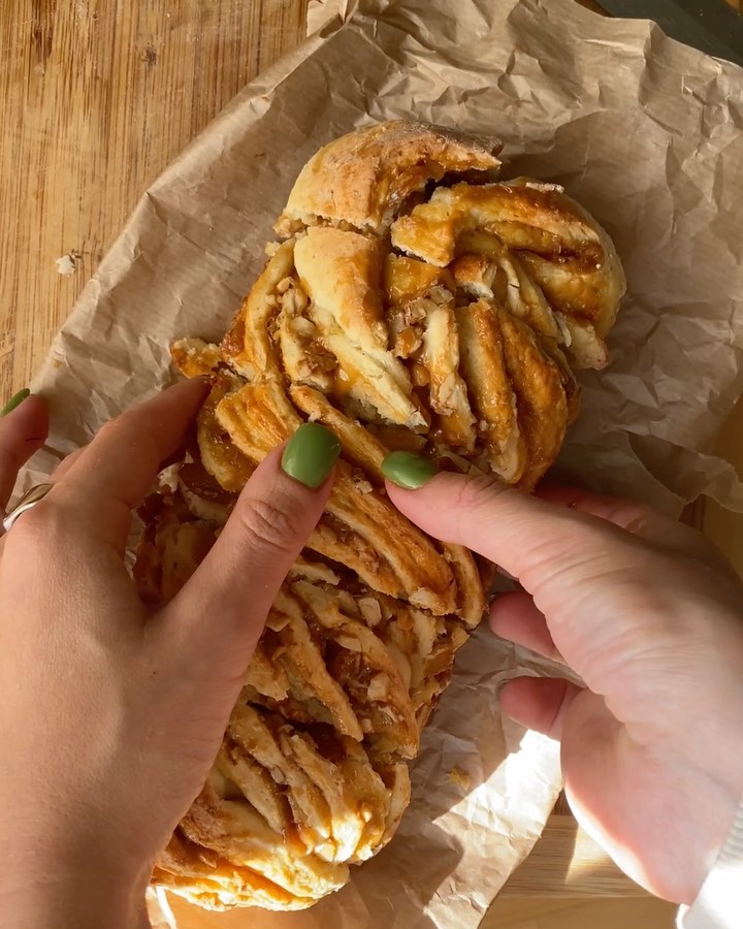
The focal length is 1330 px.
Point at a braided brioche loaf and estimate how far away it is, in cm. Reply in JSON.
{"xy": [383, 375], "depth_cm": 42.4}
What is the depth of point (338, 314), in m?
0.426
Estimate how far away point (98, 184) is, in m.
0.512
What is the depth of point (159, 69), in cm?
51.1
